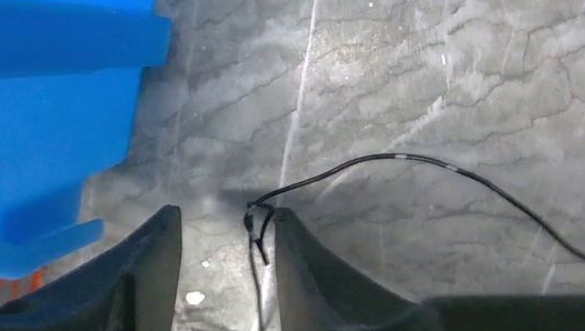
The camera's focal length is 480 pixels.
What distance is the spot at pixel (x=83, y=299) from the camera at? 7.4 cm
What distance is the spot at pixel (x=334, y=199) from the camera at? 14.7 cm
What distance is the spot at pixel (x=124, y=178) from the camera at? 17.7 cm
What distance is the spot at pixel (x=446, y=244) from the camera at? 13.7 cm
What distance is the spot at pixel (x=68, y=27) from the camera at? 11.0 cm
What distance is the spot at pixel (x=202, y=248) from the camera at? 16.9 cm
